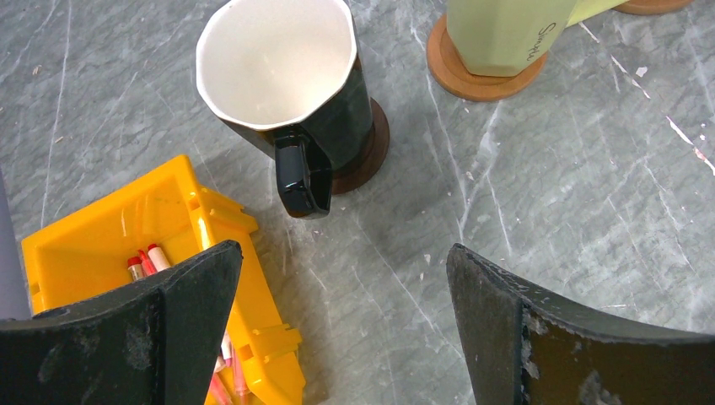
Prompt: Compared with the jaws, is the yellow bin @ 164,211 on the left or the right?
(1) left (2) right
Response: (1) left

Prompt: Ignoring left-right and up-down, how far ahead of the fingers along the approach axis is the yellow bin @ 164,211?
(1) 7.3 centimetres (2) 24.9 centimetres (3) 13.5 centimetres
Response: (1) 7.3 centimetres

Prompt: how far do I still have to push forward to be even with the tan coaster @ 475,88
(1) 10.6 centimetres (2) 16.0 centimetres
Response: (2) 16.0 centimetres

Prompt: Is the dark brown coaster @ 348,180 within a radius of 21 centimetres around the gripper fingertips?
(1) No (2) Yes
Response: (2) Yes

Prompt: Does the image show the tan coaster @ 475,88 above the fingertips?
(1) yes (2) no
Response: (1) yes

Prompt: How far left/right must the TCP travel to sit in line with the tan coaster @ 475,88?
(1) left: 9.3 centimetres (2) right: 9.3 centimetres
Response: (2) right: 9.3 centimetres

